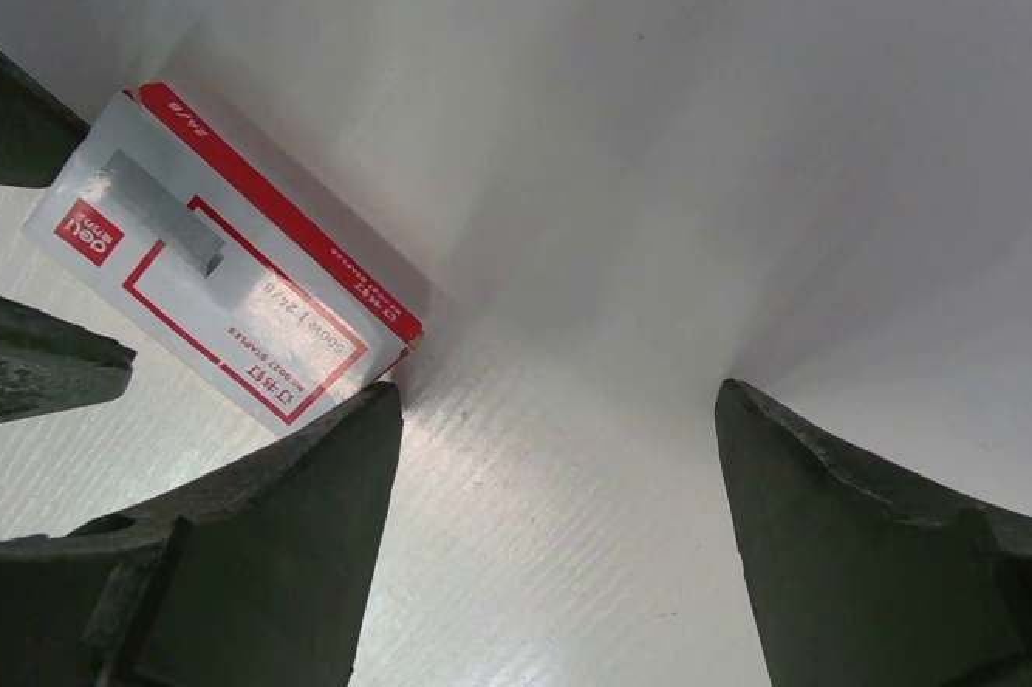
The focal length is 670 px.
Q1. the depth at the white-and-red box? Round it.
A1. Looks like 12 centimeters.

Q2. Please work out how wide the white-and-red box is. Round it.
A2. Something like 4 centimeters.

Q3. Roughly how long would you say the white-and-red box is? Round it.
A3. 7 centimeters end to end.

